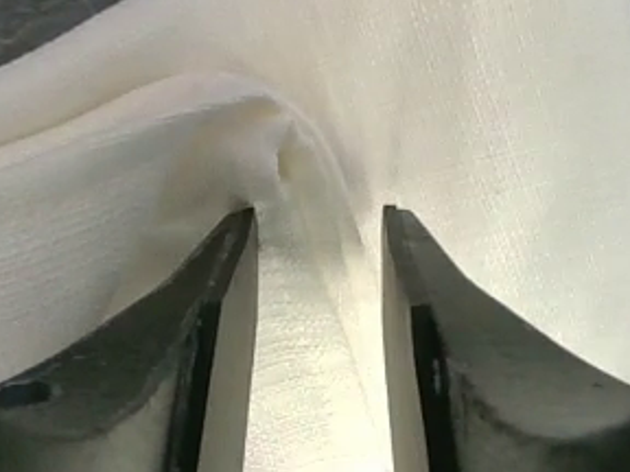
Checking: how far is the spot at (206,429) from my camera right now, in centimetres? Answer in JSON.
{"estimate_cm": 9.2}
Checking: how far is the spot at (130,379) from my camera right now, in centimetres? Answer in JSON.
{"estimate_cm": 8.2}
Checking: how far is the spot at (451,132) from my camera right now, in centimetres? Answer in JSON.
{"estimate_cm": 15.7}
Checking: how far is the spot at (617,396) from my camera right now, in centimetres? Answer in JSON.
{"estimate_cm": 7.8}
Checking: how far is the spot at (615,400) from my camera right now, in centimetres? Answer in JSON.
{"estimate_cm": 7.5}
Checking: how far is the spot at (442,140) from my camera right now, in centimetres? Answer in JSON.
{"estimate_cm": 15.7}
